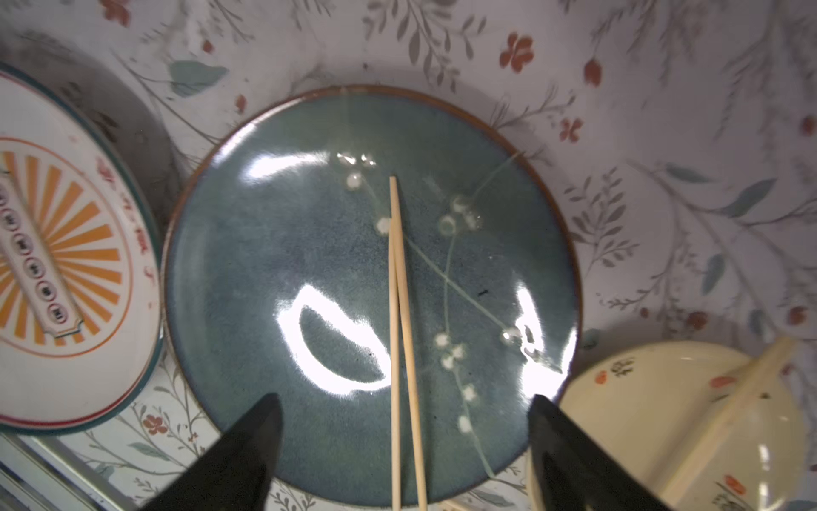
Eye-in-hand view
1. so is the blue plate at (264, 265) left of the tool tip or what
yes
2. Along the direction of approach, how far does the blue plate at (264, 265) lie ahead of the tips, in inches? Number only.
2.9
